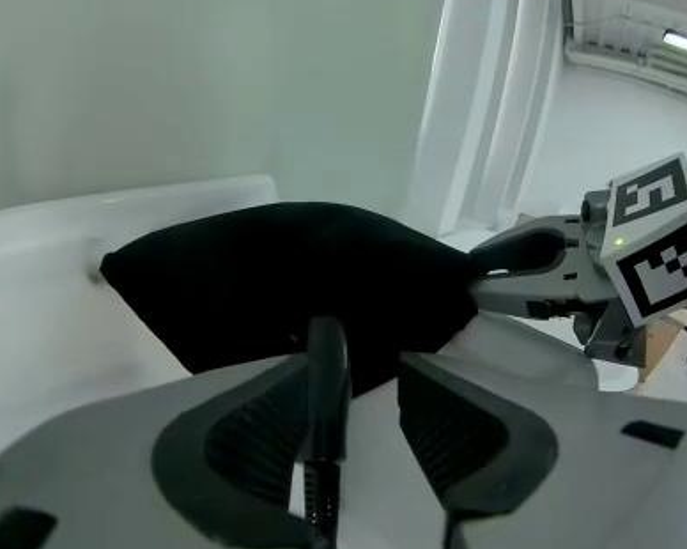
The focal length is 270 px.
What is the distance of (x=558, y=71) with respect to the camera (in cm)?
203.4

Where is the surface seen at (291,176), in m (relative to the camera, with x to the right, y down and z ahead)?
(-0.122, -0.224, 0.581)

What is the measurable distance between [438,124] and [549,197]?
3.052 metres

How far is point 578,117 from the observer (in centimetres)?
227.7

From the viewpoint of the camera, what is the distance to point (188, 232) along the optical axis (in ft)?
0.701

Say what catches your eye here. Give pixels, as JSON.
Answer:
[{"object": "black hair dryer handle", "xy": [321, 440]}]

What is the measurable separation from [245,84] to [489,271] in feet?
1.641

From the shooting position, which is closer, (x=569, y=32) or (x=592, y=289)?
(x=592, y=289)

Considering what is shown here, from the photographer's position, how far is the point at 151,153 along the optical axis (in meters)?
0.353

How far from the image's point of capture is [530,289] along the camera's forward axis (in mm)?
172

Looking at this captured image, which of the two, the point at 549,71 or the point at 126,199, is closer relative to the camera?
the point at 126,199

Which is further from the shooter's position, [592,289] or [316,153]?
[316,153]

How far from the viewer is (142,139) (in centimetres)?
33.2

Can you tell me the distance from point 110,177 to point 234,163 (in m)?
0.223

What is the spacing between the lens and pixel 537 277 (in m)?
0.175

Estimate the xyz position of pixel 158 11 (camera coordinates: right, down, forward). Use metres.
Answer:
(-0.288, -0.379, 0.235)

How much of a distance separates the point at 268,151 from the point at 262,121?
6.4cm

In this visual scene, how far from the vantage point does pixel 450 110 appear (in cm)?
83.6
